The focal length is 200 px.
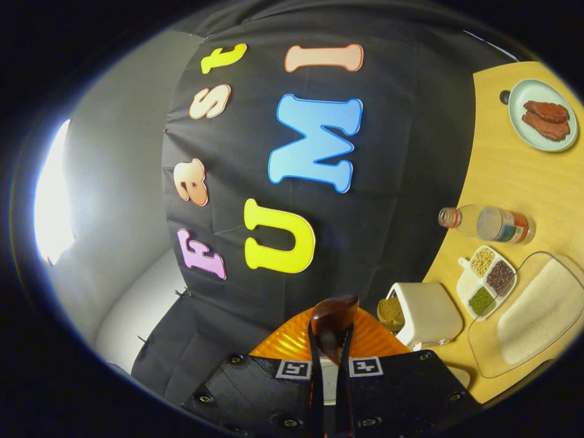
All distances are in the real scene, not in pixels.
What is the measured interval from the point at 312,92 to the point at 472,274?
30.00 inches

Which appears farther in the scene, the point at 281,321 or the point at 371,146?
the point at 281,321

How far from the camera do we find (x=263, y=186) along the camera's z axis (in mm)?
718

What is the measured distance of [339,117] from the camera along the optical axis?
1.749ft

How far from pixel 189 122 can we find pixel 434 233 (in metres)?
1.174

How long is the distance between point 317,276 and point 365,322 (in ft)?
2.320

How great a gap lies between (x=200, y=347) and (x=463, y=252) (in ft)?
5.489

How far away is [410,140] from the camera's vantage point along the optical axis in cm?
47.4

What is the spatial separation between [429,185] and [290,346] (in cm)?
63.3

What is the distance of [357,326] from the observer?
9.7 cm

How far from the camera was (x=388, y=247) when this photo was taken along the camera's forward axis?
62.9 cm

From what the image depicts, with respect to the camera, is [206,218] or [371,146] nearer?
[371,146]

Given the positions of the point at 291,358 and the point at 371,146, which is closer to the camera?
the point at 291,358

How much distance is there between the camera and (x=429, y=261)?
589 mm

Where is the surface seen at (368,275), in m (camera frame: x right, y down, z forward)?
(0.293, 0.252, 0.695)

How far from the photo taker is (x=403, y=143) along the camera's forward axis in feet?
1.597

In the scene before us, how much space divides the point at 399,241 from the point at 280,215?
443 mm

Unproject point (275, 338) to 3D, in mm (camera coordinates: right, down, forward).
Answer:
(-13, 76, 92)

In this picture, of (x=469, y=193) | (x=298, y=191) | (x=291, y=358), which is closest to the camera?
(x=291, y=358)

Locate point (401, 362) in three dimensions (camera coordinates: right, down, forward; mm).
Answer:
(42, 70, 52)

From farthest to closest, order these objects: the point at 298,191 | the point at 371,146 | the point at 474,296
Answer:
the point at 298,191 → the point at 371,146 → the point at 474,296

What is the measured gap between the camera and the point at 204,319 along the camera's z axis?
40.19 inches

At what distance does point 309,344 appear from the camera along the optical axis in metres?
0.085
